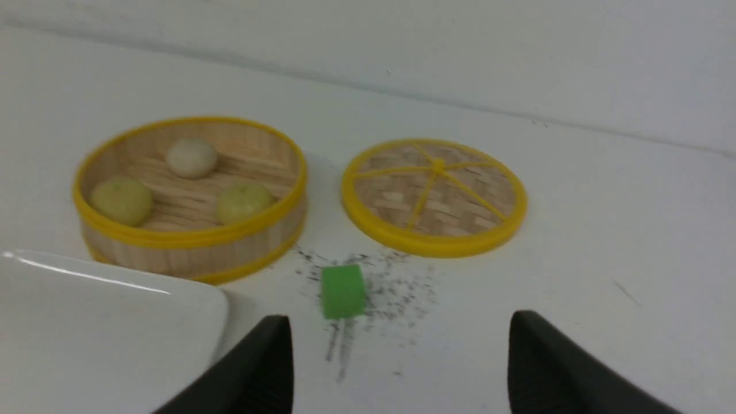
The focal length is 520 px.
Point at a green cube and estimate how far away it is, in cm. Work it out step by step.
Position in the image: (343, 286)
Edge pixels: (340, 266), (345, 317)
Span in the image = √((345 − 340)² + (317 − 266)²) = 51 px
Actual span ≈ 4.6 cm
Distance = focal length × actual span ÷ span in the image = 520 × 4.6 ÷ 51 = 46.9 cm
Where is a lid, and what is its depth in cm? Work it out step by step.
Position in the image: (435, 199)
Edge pixels: (342, 186), (525, 209)
Span in the image = √((525 − 342)² + (209 − 186)²) = 184 px
Actual span ≈ 21.0 cm
Distance = focal length × actual span ÷ span in the image = 520 × 21.0 ÷ 184 = 59.3 cm
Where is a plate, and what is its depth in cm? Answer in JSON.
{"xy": [111, 328], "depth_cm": 43.7}
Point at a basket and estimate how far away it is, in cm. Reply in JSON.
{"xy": [180, 246], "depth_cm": 45.3}
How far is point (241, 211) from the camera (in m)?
0.493
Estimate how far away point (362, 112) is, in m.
0.782
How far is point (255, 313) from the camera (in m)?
0.467
